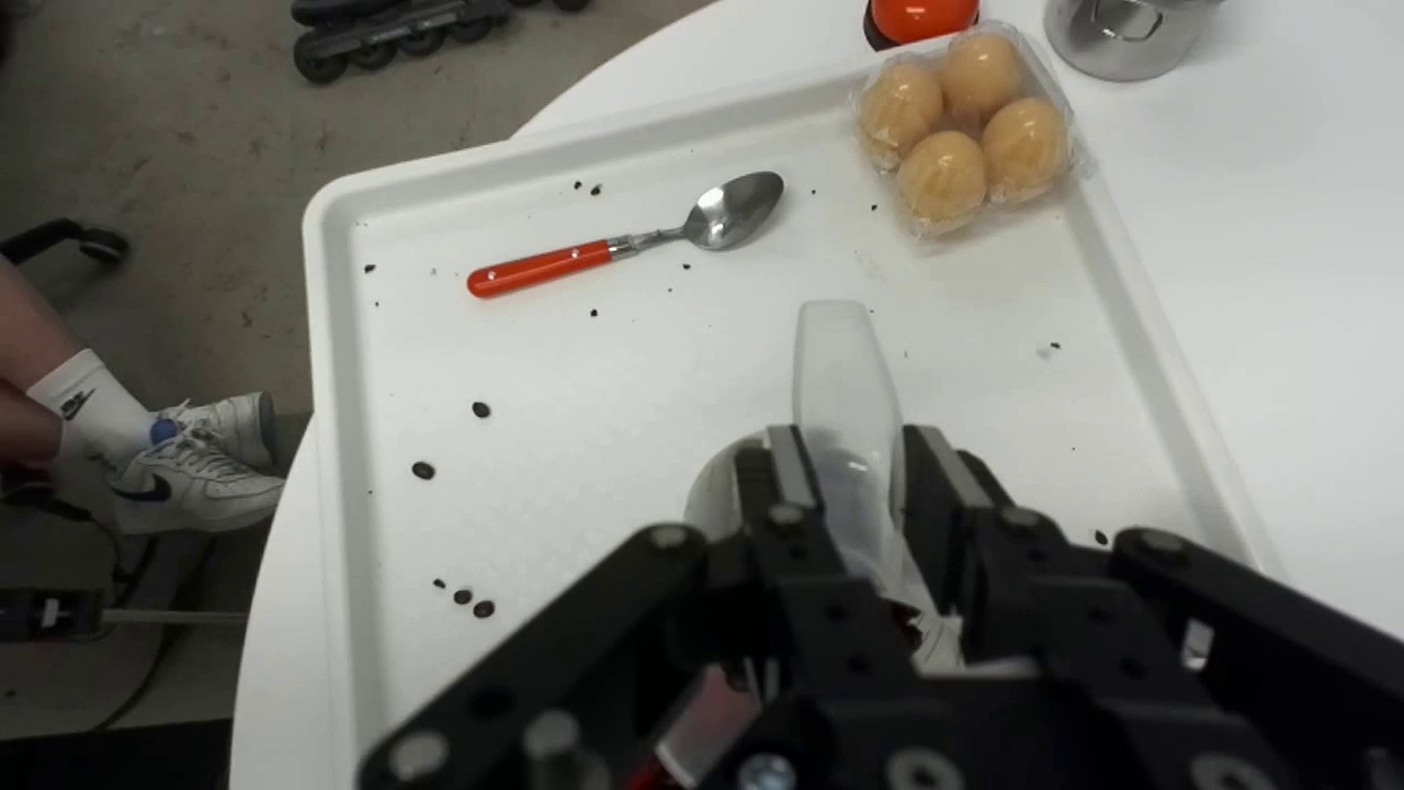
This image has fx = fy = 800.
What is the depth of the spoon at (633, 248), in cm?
46.2
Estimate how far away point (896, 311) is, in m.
0.45
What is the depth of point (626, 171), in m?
0.49
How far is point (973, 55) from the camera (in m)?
0.43
